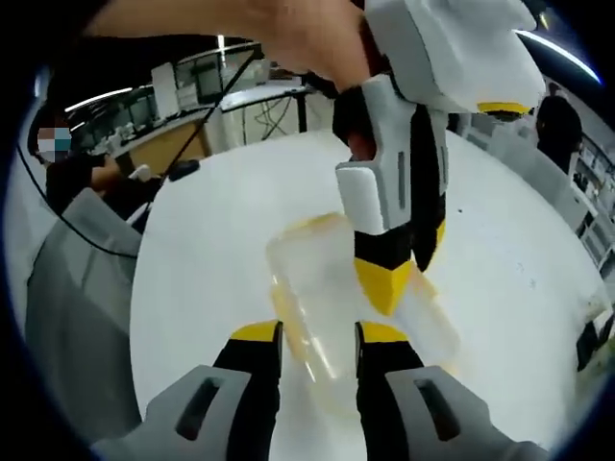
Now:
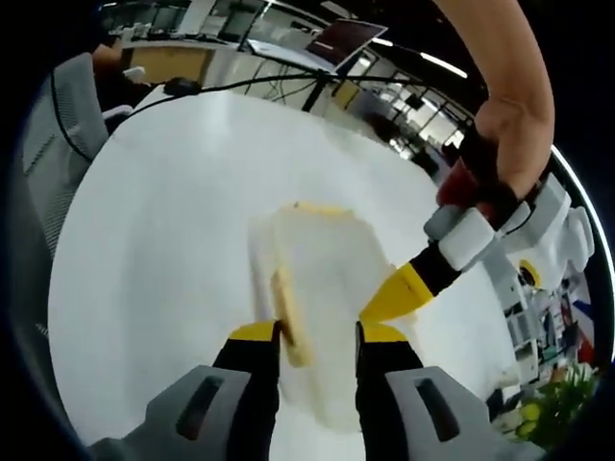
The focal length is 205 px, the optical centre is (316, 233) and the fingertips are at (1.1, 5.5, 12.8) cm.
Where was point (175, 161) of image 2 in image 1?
[195, 234]
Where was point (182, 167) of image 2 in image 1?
[201, 236]
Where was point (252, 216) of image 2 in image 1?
[260, 251]
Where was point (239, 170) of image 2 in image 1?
[245, 218]
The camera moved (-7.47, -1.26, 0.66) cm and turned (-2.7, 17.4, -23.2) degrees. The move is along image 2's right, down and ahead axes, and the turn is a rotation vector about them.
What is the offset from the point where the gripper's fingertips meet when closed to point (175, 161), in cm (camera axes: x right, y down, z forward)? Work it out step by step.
In image 1: (195, 234)
Lens distortion: too large to triangulate
Depth ≈ 21.0 cm
Right of the camera ≈ -18.6 cm
Down from the camera ≈ -9.5 cm
Offset = (right, down, depth) − fingertips = (-18.6, -9.5, 21.0) − (1.1, 5.5, 12.8) = (-19.7, -15.0, 8.2) cm
Would the fingertips close on that exact spot? no
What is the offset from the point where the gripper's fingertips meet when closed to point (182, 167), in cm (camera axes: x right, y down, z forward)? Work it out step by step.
In image 1: (201, 236)
Lens distortion: too large to triangulate
Depth ≈ 21.1 cm
Right of the camera ≈ -17.3 cm
Down from the camera ≈ -8.5 cm
Offset = (right, down, depth) − fingertips = (-17.3, -8.5, 21.1) − (1.1, 5.5, 12.8) = (-18.4, -14.0, 8.3) cm
Would the fingertips close on that exact spot? no
